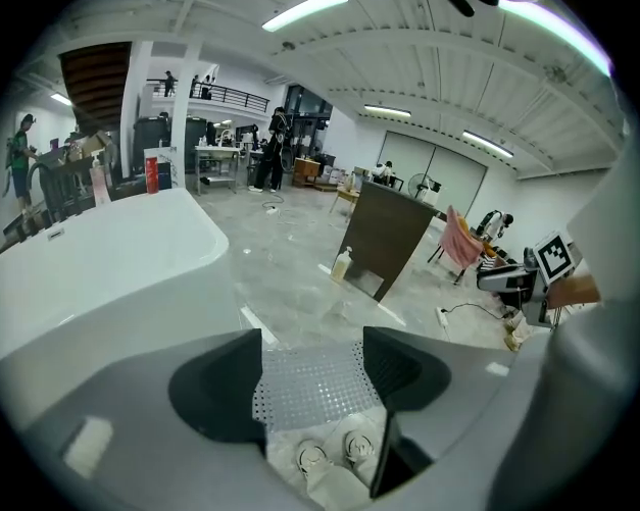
Query: camera distance: the spot at <370, 203> less than the mat located at <314, 387>? Format: JSON
Result: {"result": false}
Query: How much is the distance from the spot at <443, 297> to the mat located at <314, 387>? Report lengths in feet. Format: JSON
Result: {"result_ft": 5.2}
Query: Distance of the spot at <261, 194> from the lens? Report lengths in feet. Format: JSON
Result: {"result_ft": 9.0}
Query: how much deeper in the frame is the spot at <443, 297> than the spot at <360, 320>
Report lengths in feet. Format: JSON
Result: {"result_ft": 1.4}
Query: Distance of the spot at <360, 320> relative to the spot at <261, 194>? Report lengths in feet. Format: JSON
Result: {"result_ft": 9.2}
Query: Measure the straight-line distance from the spot at <264, 264> to the spot at <370, 203>. Report lengths in feet. Format: JSON
Result: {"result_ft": 2.9}
Query: Who's farther from the camera here, the spot at <459, 236> or the spot at <264, 264>? Format: JSON
Result: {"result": "spot at <459, 236>"}
